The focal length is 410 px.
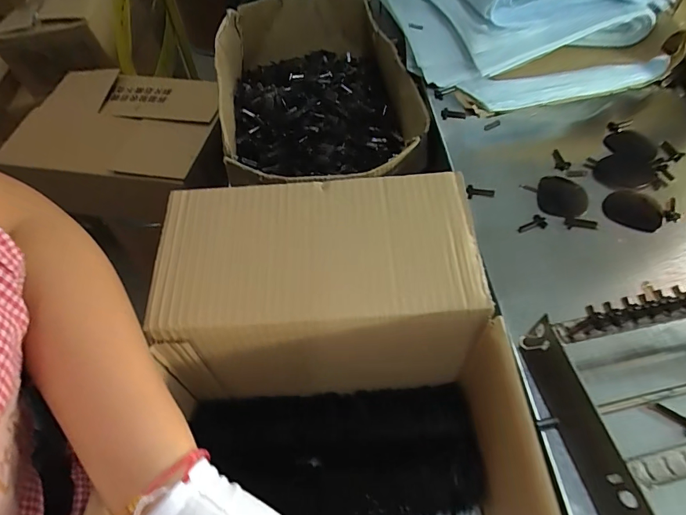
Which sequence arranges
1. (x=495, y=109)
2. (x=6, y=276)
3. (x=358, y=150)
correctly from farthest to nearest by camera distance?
1. (x=358, y=150)
2. (x=495, y=109)
3. (x=6, y=276)

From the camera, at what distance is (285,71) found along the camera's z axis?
745 mm

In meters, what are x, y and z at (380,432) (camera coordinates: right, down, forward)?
(0.035, 0.166, 0.389)

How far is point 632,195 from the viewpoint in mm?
429

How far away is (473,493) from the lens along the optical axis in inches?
14.04

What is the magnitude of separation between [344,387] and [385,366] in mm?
62

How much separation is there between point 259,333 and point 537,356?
0.685 feet

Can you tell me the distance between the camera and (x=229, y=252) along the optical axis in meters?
0.416

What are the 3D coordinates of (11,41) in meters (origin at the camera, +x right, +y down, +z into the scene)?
(-0.856, -0.558, 1.059)

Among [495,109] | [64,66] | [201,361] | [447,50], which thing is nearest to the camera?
[201,361]

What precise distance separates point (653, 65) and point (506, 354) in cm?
48.5

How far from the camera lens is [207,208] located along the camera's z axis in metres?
0.391

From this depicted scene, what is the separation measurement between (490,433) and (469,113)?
37.1 cm

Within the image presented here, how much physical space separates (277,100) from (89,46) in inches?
27.72

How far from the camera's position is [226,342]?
0.326 meters

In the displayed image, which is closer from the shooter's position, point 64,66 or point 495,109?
point 495,109

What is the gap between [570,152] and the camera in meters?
0.689

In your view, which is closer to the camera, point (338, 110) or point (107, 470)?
point (107, 470)

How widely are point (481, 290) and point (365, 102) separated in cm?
44.9

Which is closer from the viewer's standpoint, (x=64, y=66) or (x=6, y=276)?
(x=6, y=276)

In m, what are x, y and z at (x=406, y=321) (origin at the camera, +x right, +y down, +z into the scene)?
(0.048, 0.049, 0.314)

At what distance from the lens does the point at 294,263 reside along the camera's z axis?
42.5 cm

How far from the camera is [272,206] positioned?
15.24 inches
